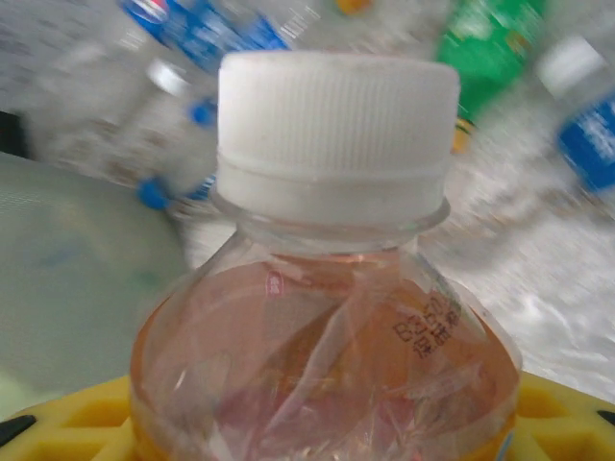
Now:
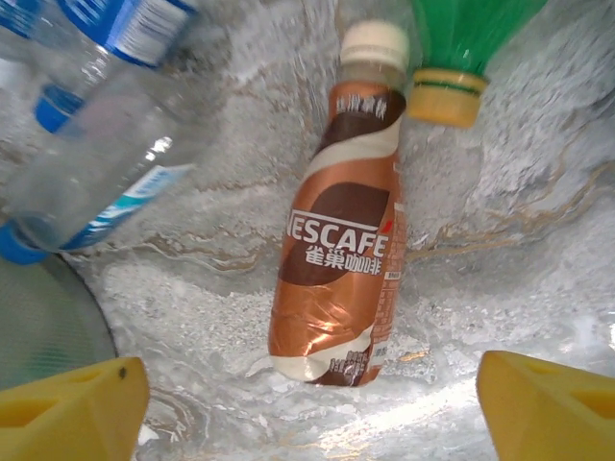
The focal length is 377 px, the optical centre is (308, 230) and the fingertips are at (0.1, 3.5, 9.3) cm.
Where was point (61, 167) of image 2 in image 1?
[190, 151]
